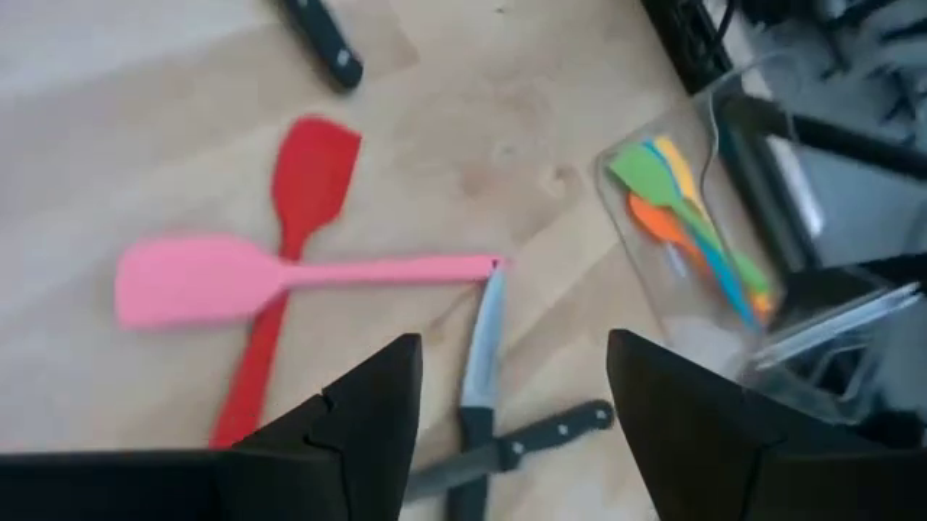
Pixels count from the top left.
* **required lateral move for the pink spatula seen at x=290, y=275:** left
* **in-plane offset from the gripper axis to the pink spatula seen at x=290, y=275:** left: 9.6 cm / down: 2.6 cm
